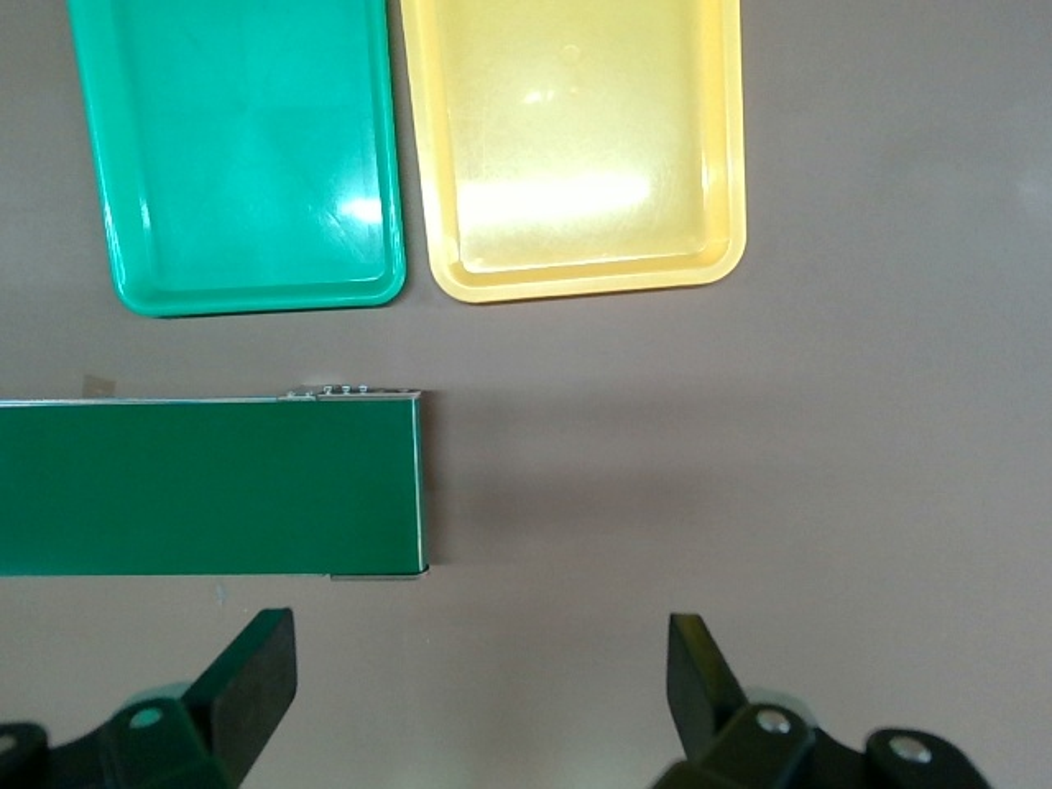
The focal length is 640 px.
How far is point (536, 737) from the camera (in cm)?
63.5
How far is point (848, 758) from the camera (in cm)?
10.2
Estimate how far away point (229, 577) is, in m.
0.610
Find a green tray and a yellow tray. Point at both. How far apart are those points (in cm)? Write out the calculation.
Green tray: pixel (242, 119), depth ~ 54.0 cm
Yellow tray: pixel (582, 156), depth ~ 54.1 cm
Gap in the image plane ~ 29.3 cm
Depth gap = 54.1 - 54.0 = 0.1 cm
Distance = sqrt(gap in the image plane**2 + depth gap**2) = sqrt(29.3**2 + 0.1**2) = 29.3 cm
